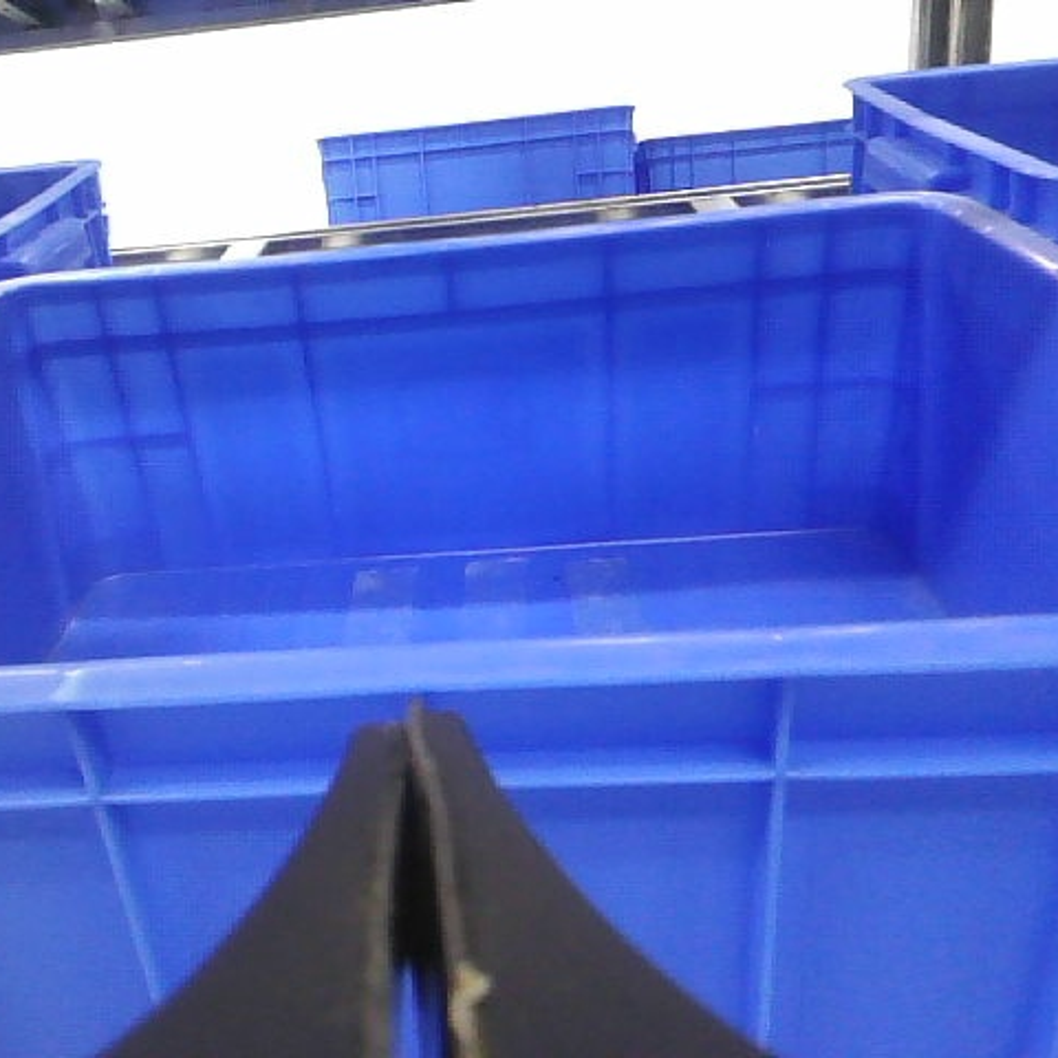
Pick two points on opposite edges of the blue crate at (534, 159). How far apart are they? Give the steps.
Physical size ≈ 39.7 cm
Edges: (324, 182), (633, 149)
Size in pixels = √((633 − 324)² + (182 − 149)²) = 311 px
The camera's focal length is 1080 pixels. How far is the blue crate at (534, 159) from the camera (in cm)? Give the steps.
Distance = focal length × physical size ÷ size in pixels = 1080 × 39.7 ÷ 311 = 137.9 cm
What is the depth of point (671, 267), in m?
0.465
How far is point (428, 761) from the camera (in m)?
0.101
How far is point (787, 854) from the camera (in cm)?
21.8
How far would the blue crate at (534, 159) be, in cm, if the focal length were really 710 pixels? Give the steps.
Distance = focal length × physical size ÷ size in pixels = 710 × 39.7 ÷ 311 = 90.6 cm
